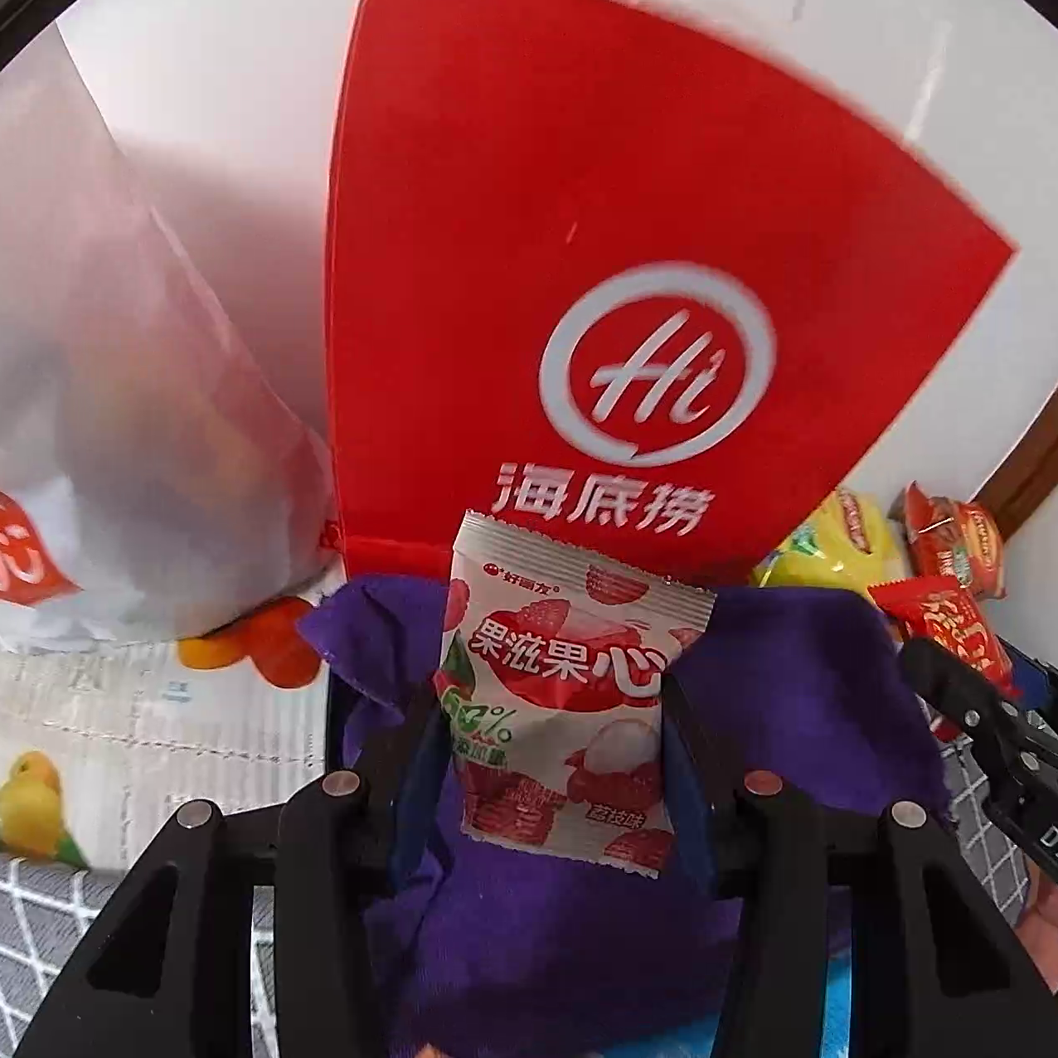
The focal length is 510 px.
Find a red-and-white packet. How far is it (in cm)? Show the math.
Pixel: (560, 640)
Opposite edges: (436, 672), (660, 711)
Size in pixels = √((660 - 436)² + (711 - 672)²) = 227 px
Physical size ≈ 4.7 cm
Depth = focal length · physical size / size in pixels = 510 · 4.7 / 227 = 10.6 cm
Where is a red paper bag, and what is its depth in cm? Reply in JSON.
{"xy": [639, 288], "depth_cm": 13.9}
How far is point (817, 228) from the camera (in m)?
0.118
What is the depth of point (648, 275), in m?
0.135
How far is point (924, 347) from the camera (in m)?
0.149
